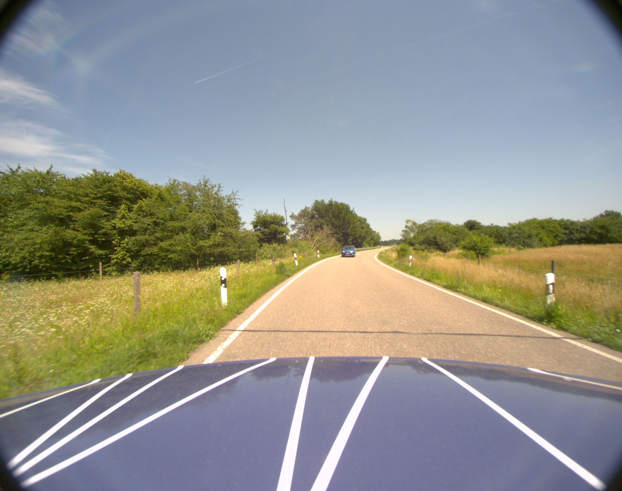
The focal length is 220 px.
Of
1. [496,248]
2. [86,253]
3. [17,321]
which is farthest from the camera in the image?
[496,248]

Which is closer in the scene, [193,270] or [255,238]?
[193,270]

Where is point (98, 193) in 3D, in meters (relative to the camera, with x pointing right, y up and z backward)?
(-19.67, 5.03, -20.11)

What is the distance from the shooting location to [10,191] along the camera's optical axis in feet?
56.1

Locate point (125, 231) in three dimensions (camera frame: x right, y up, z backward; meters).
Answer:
(-16.73, 1.50, -19.62)

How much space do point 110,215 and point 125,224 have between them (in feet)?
5.90

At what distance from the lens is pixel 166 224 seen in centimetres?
2216

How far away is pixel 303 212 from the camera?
170 feet

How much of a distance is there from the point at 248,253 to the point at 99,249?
12.6 m

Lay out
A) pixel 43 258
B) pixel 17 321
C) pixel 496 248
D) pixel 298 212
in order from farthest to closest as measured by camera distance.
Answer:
pixel 298 212 > pixel 496 248 > pixel 43 258 > pixel 17 321

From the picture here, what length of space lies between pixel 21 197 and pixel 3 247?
9483mm

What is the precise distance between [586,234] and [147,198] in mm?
95911

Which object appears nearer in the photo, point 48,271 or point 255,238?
point 48,271

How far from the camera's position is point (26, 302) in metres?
9.29

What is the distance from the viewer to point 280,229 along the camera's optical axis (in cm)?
2975

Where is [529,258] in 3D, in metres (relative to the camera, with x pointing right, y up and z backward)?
(20.63, -0.97, -20.71)

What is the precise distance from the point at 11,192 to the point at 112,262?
353 inches

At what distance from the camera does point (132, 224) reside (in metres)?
19.0

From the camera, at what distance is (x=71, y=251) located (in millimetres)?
17068

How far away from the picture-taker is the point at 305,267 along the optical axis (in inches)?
609

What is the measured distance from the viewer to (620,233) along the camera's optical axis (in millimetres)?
53925

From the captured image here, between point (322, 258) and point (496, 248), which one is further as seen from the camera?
point (496, 248)

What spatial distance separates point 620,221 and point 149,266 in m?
100
